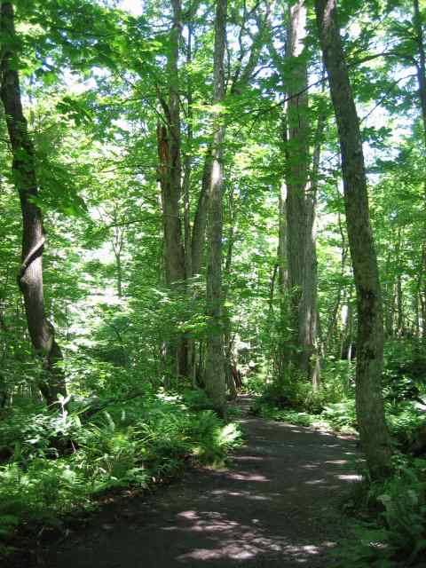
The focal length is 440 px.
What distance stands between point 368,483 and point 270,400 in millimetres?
8834

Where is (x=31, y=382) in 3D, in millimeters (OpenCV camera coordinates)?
(-2413, 1304, 5914)

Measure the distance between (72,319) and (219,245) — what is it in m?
4.15

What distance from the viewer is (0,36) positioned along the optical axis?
522 cm

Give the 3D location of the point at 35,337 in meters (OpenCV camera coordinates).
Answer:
(-2.68, 0.81, 6.70)

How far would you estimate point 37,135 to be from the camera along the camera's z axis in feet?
28.7

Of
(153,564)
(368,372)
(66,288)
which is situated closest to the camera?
(153,564)

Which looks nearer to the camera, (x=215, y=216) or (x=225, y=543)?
(x=225, y=543)

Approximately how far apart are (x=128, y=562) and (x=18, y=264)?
9.19 metres

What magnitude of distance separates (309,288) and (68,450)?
9.32m

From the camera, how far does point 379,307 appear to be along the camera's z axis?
16.4ft

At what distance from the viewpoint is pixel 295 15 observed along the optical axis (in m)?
13.3

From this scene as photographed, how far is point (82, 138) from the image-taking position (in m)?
16.4

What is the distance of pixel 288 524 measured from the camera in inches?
195

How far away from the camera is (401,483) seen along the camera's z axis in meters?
4.31

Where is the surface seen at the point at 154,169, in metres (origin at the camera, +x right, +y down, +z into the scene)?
(-1.95, -3.86, 14.95)

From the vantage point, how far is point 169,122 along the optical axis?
1338cm

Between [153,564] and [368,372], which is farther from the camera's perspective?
[368,372]

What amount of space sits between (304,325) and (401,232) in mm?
10689

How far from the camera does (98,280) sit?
66.5ft

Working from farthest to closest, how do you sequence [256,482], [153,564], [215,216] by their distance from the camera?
[215,216]
[256,482]
[153,564]

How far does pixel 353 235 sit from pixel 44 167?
13.0 feet

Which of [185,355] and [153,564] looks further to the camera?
[185,355]
